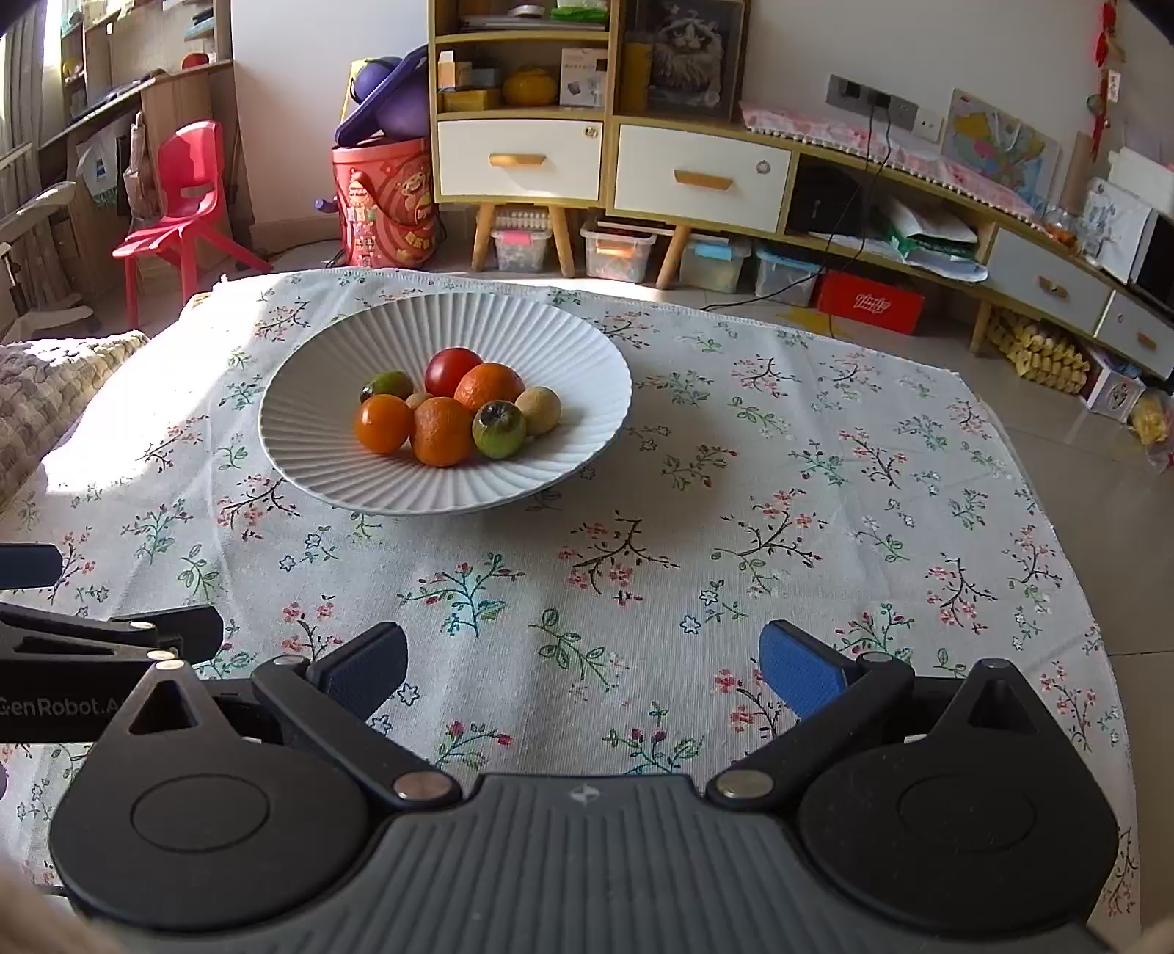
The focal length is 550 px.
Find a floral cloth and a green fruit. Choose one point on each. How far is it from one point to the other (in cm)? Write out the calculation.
Floral cloth: at (837, 488), depth ≈ 31.0 cm
Green fruit: at (499, 425), depth ≈ 25.9 cm
Gap across the image ≈ 19.8 cm
Depth gap = 31.0 - 25.9 = 5.1 cm
Distance = sqrt(gap across the image^2 + depth gap^2) = sqrt(19.8^2 + 5.1^2) = 20.4 cm
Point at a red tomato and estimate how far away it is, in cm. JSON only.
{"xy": [450, 365], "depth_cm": 31.1}
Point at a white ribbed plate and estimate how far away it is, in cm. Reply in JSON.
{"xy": [312, 395], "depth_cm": 29.2}
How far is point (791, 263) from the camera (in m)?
1.128
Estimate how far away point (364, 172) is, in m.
1.027
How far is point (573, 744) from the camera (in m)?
0.197
